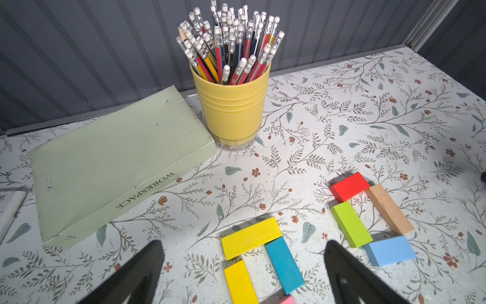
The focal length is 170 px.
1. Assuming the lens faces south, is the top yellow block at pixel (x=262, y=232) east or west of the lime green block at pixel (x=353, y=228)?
East.
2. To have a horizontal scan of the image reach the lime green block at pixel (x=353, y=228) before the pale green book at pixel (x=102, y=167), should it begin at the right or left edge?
Right.
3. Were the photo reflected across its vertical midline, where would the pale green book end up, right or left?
Right.
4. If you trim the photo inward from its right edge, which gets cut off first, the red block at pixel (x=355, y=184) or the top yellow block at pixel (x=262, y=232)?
The red block.
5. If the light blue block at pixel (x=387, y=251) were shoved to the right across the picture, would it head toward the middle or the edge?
The edge.
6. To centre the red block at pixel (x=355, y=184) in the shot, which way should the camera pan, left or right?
Right.
